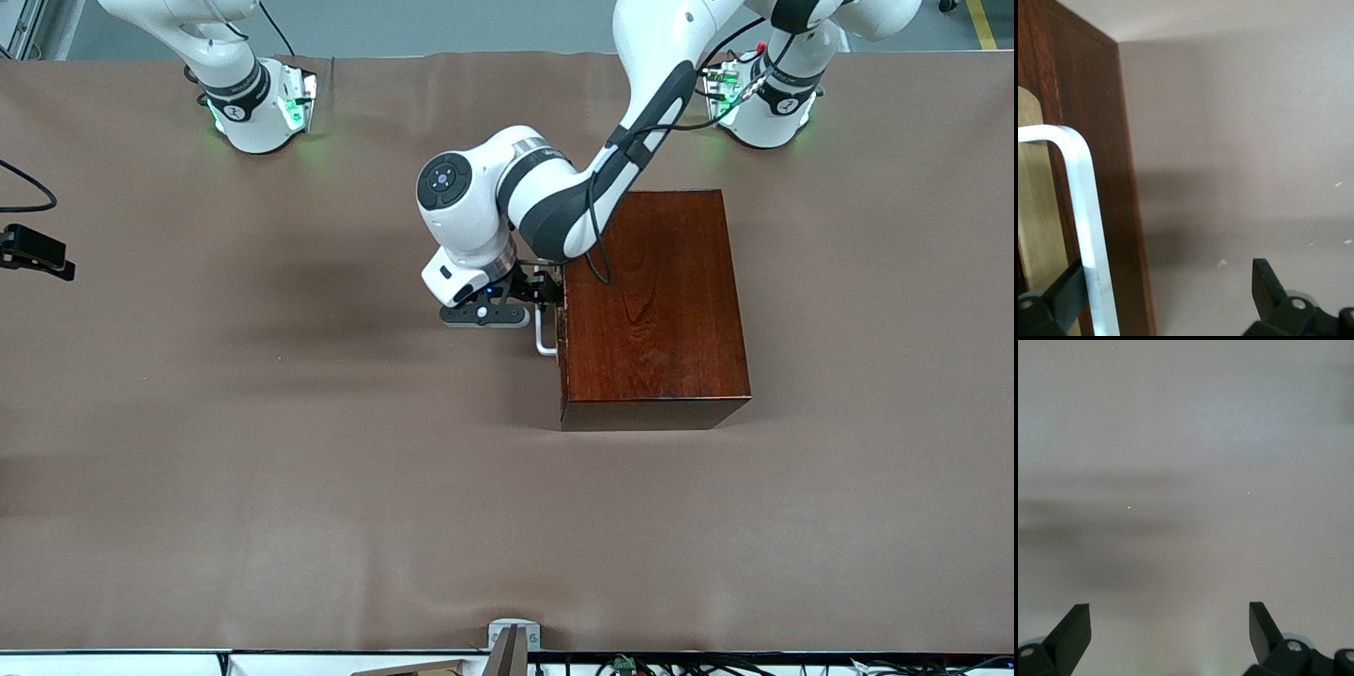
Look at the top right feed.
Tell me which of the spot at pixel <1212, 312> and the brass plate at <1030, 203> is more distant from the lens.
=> the spot at pixel <1212, 312>
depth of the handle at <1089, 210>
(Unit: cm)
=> approximately 13.5 cm
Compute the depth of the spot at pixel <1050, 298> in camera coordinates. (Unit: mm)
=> approximately 113 mm
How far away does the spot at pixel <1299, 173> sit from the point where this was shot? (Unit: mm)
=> approximately 248 mm
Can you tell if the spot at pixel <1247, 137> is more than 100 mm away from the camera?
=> yep
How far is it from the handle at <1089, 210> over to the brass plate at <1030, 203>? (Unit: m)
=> approximately 0.036 m
